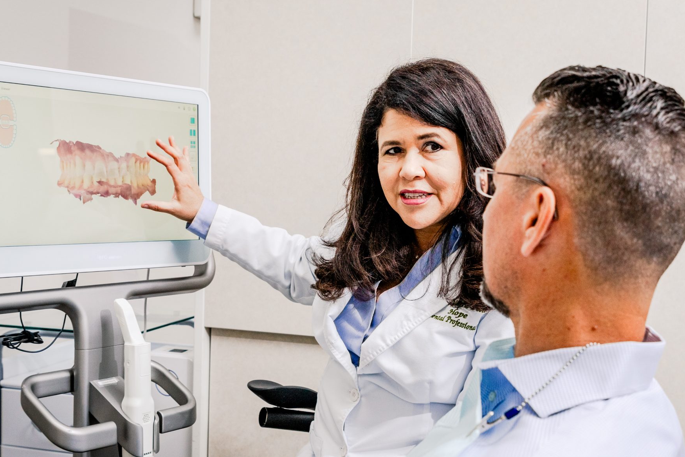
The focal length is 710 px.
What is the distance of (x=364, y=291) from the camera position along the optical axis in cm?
138

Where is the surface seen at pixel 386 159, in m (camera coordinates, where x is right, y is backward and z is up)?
(0.08, -1.35, 0.13)

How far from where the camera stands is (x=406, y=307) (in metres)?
1.32

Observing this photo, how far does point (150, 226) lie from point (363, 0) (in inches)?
37.8

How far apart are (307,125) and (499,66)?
0.56 m

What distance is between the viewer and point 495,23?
6.30 feet

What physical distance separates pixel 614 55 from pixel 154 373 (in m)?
1.38

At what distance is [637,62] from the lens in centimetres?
184

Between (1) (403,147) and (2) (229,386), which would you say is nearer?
(1) (403,147)

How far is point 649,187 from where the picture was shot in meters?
0.70

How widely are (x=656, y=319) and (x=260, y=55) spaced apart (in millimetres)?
1311

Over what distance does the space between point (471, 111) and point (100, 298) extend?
776mm

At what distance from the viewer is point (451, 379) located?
127 centimetres

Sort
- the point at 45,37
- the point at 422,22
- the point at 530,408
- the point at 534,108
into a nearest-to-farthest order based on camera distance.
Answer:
the point at 530,408 < the point at 534,108 < the point at 422,22 < the point at 45,37

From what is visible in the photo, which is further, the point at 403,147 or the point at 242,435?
the point at 242,435

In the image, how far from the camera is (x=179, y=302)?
272 cm

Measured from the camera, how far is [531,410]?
685 mm

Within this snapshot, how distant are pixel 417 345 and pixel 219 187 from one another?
1045 millimetres

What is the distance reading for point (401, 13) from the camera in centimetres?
198

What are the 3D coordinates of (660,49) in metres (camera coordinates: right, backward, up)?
(0.81, -1.82, 0.46)

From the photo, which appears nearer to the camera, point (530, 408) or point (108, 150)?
point (530, 408)

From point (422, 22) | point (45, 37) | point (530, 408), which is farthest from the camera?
point (45, 37)

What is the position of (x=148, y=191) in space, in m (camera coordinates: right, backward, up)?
(-0.39, -1.42, 0.07)
